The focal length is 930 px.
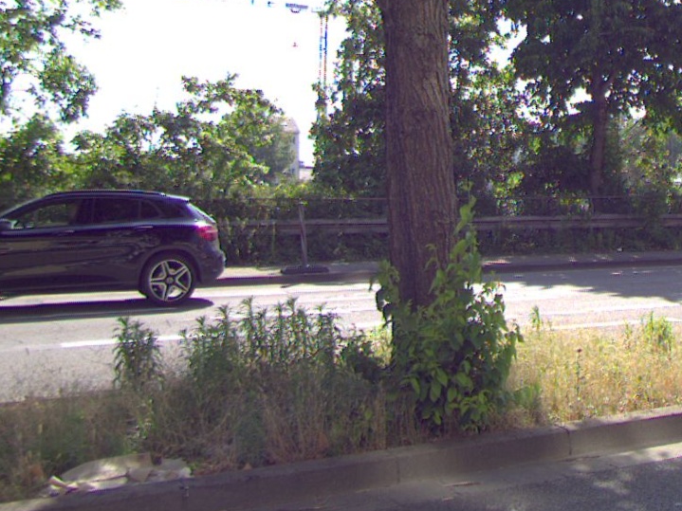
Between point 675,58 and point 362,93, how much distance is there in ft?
28.5

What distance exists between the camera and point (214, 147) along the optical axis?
70.3 ft

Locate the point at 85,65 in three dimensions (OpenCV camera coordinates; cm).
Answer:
(-583, -429, 2265)

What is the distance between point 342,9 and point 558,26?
276 inches

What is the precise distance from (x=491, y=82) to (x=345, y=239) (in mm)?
9391

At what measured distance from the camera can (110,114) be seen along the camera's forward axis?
20.5 m

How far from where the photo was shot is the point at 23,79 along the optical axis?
933 inches

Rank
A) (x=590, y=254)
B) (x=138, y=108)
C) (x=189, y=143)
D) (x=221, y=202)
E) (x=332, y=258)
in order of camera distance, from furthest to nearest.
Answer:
(x=189, y=143)
(x=138, y=108)
(x=590, y=254)
(x=332, y=258)
(x=221, y=202)

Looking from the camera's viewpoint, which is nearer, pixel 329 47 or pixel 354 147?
pixel 354 147

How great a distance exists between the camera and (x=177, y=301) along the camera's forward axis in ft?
38.6

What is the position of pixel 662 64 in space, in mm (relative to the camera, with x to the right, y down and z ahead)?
(8815, -4998, 24387)

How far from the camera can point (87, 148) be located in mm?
19140

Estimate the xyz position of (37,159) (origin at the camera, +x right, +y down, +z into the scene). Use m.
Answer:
(-5.61, -1.79, 18.70)

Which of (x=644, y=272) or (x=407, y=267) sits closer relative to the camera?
(x=407, y=267)

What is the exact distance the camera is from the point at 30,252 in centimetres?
1275

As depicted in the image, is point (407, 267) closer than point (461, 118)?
Yes

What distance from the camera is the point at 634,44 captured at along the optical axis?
827 inches

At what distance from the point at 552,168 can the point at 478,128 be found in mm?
3202

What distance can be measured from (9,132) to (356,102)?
7643 millimetres

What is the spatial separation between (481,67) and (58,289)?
1500 cm

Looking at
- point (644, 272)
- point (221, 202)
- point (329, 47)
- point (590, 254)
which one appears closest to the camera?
point (221, 202)

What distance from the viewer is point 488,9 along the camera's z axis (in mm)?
22299

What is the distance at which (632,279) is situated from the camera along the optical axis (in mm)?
13032
